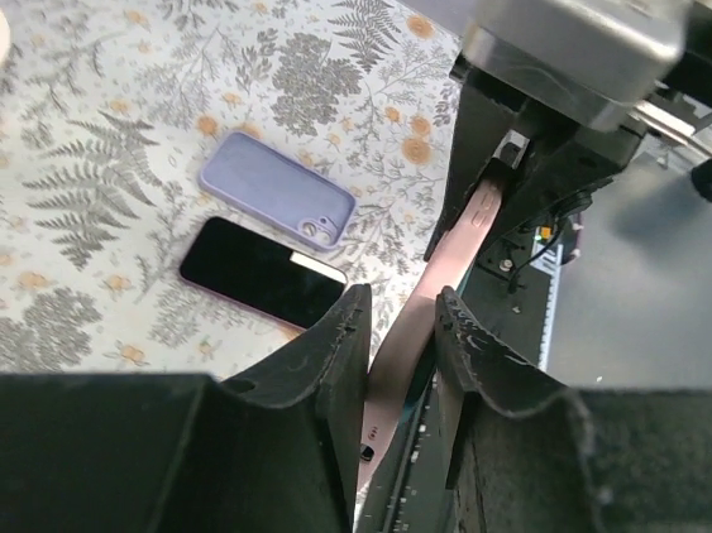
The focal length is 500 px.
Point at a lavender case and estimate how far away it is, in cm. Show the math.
Pixel: (251, 176)
Endpoints: (214, 155), (345, 228)
Size in the image = sqrt((345 - 214)**2 + (228 - 155)**2) = 150 px
Real size ~ 15.0 cm
Depth = focal length * real size / size in the image = 500 * 15.0 / 150 = 50.0 cm
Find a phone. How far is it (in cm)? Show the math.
Pixel: (232, 260)
Endpoints: (249, 306), (277, 243)
Size in the image = sqrt((277 - 249)**2 + (306 - 243)**2) = 69 px
Real size ~ 6.7 cm
Depth = focal length * real size / size in the image = 500 * 6.7 / 69 = 48.6 cm
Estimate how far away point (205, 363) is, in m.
0.417
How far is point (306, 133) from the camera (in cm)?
55.3
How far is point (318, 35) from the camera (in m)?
0.616
